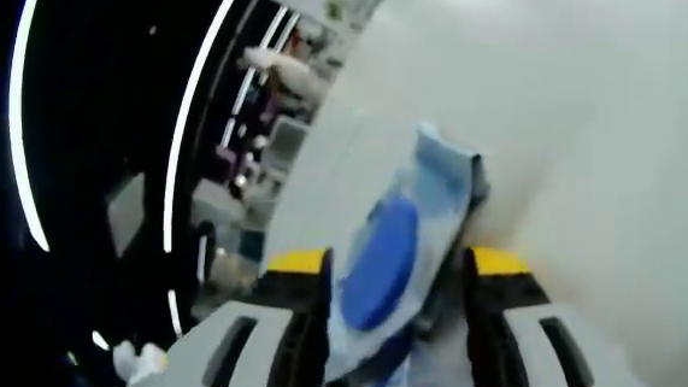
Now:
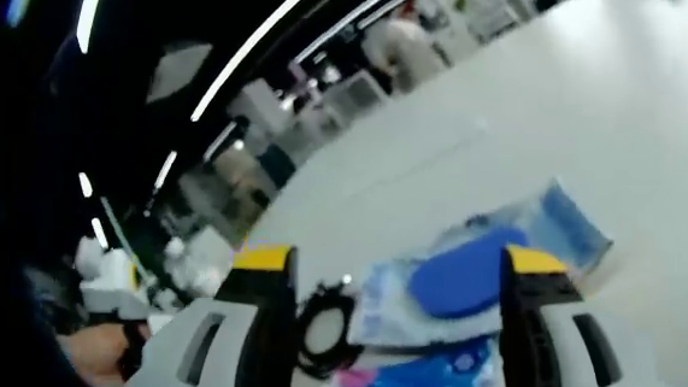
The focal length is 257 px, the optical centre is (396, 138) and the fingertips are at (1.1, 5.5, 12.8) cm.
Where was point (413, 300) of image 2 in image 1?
[345, 320]
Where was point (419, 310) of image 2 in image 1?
[353, 328]
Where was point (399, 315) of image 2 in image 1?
[343, 340]
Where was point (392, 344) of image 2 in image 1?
[343, 373]
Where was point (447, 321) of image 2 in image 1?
[370, 332]
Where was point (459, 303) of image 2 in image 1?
[372, 306]
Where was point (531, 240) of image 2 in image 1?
[420, 210]
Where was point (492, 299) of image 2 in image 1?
[394, 294]
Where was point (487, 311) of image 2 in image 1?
[395, 310]
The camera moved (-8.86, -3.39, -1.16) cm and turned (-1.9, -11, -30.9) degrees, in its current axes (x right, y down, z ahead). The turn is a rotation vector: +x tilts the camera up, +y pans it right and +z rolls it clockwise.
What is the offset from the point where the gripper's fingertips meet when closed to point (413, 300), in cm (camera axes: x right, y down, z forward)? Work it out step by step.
Same point in image 1: (345, 320)
Lens distortion: too large to triangulate
Depth by eye ≈ 19.4 cm
Right of the camera ≈ 1.6 cm
Down from the camera ≈ 14.4 cm
From the fingertips = (right, down, depth) - fingertips = (1.6, 14.4, 19.4) - (1.1, 5.5, 12.8) = (0.5, 8.9, 6.6) cm
Would the fingertips close on that exact spot? no
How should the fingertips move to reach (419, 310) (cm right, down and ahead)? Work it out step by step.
Same point in image 1: (353, 328)
Lens distortion: too large to triangulate
Depth by eye ≈ 18.1 cm
Right of the camera ≈ 2.0 cm
Down from the camera ≈ 14.6 cm
From the fingertips = (right, down, depth) - fingertips = (2.0, 14.6, 18.1) - (1.1, 5.5, 12.8) = (0.9, 9.1, 5.3) cm
Would the fingertips close on that exact spot? no
